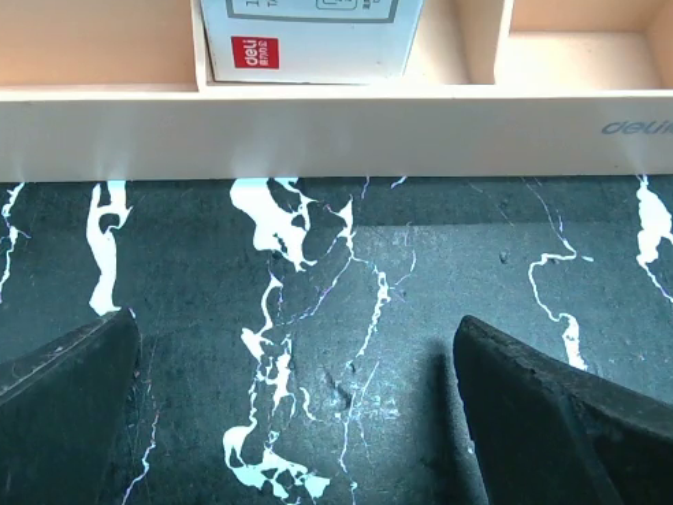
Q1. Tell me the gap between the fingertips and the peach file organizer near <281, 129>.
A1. 5.7 centimeters

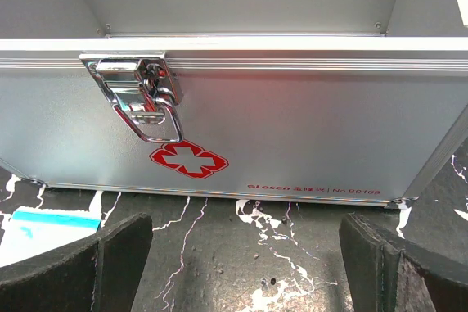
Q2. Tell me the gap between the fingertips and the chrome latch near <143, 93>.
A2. 7.0 centimeters

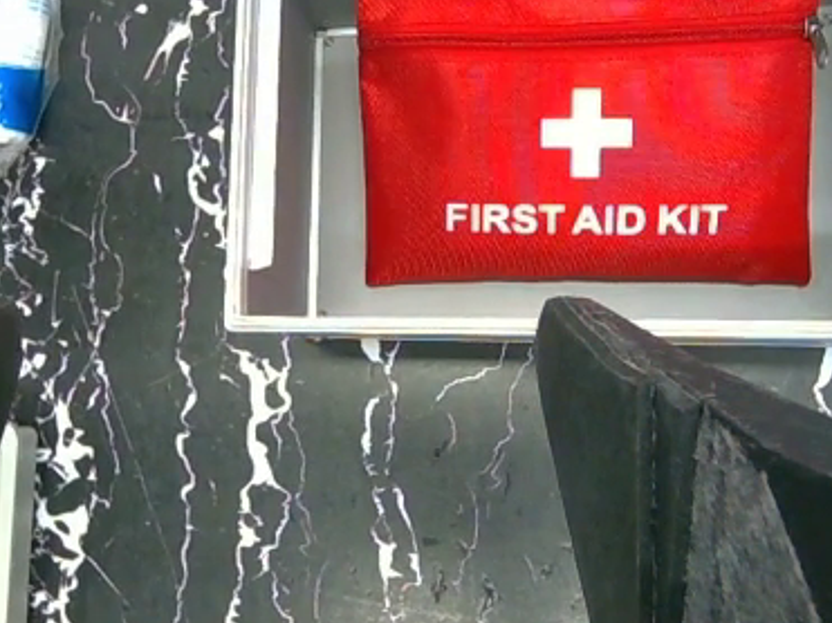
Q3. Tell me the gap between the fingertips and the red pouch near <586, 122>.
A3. 24.9 centimeters

